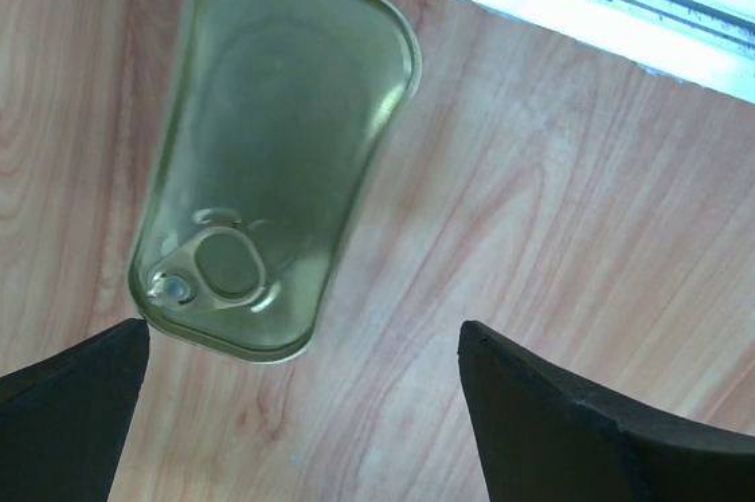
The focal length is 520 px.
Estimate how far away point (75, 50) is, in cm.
17.0
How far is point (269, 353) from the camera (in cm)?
15.2
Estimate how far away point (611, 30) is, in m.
0.161
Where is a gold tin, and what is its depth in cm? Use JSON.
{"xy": [298, 70], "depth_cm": 12.1}
